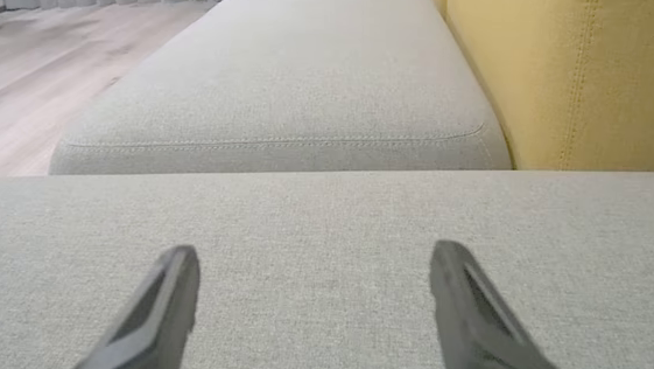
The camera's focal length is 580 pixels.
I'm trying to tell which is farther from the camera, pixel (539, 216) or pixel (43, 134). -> pixel (43, 134)
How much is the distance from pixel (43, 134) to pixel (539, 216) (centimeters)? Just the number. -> 163.7
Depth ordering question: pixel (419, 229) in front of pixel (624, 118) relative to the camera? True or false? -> true
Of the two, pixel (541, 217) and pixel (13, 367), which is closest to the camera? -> pixel (13, 367)
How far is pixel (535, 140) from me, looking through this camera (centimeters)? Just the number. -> 63.3
